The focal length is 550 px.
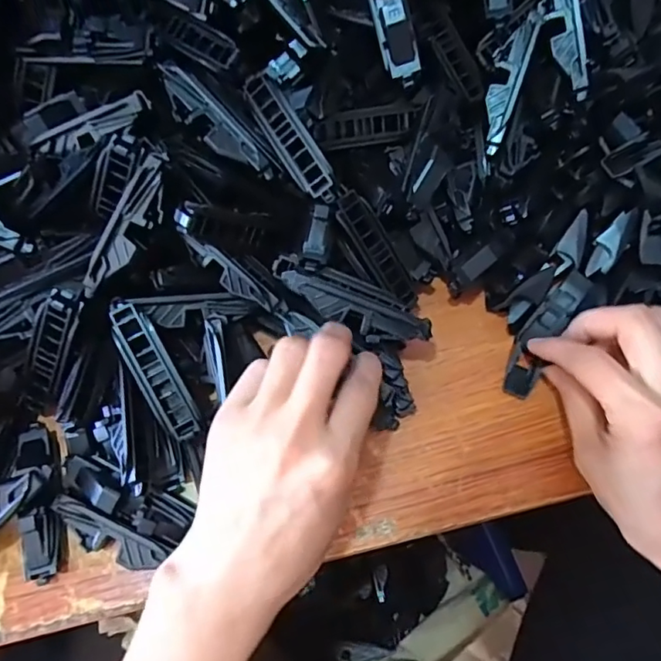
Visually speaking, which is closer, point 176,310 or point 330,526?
point 330,526

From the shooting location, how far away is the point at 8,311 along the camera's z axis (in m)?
0.277

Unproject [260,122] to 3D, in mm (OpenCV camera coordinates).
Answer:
(-38, -113, 299)

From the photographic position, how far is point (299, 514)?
0.222 m

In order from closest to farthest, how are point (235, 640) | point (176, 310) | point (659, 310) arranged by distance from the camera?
point (235, 640)
point (659, 310)
point (176, 310)

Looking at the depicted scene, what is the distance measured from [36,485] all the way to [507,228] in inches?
11.45

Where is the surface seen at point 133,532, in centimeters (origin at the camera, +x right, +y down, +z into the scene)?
(-9.8, 10.1, 27.5)

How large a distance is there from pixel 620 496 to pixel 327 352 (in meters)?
0.159

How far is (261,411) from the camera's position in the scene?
23.3cm

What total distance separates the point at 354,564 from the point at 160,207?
1.766 ft

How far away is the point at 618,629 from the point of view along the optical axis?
0.420 metres

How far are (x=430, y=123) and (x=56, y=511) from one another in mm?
289

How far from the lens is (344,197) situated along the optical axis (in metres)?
0.300

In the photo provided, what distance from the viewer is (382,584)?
0.654m

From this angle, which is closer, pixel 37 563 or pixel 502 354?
pixel 37 563

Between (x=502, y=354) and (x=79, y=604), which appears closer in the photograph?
(x=79, y=604)

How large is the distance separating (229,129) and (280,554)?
0.698 ft

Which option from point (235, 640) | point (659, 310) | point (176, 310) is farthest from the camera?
point (176, 310)

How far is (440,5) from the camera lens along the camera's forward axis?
32.2 cm

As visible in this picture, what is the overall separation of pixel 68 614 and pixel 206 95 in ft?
0.902

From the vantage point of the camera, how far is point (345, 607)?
647 millimetres

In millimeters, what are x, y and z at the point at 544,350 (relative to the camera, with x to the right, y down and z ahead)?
(114, 11, 294)

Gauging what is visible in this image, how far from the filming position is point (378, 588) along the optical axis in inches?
25.74
